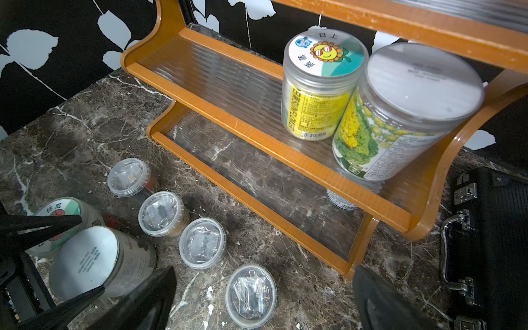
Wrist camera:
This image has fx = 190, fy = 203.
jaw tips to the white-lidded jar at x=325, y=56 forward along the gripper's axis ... 0.15 metres
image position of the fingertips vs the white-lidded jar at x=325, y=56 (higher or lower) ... lower
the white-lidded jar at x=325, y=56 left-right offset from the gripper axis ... 0.06 metres to the right
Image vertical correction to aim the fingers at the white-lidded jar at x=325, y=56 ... up
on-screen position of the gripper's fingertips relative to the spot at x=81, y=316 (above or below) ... above
